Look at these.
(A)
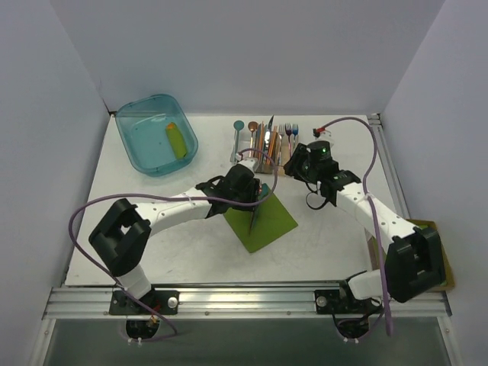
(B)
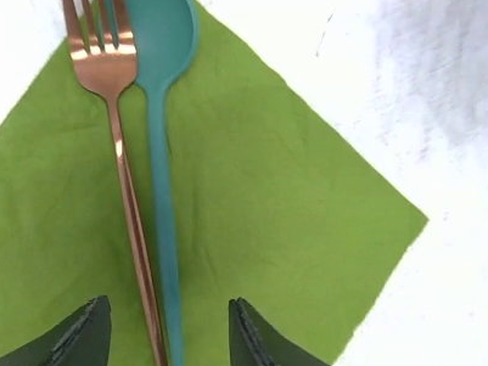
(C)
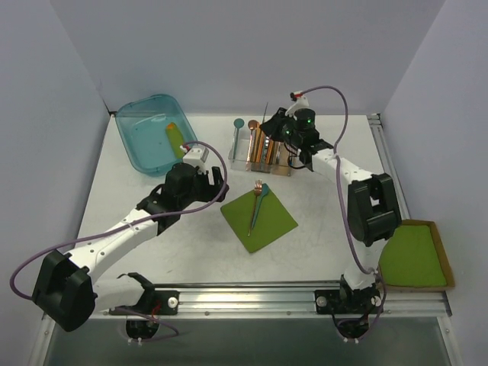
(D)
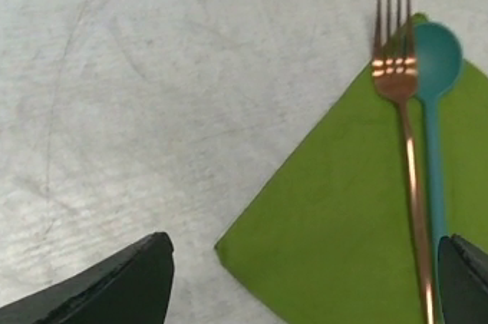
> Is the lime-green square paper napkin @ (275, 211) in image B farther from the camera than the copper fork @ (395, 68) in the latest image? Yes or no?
no
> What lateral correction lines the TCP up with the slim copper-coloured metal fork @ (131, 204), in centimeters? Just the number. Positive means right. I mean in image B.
-2.1
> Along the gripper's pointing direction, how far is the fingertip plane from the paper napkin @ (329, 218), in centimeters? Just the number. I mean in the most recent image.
10.2
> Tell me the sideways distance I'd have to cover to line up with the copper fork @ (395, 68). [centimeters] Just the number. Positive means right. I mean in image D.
+4.3
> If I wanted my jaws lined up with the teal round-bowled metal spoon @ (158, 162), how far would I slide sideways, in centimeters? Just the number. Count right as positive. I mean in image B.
-0.9
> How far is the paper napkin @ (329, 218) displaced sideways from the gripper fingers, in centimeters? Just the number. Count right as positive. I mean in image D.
+0.5
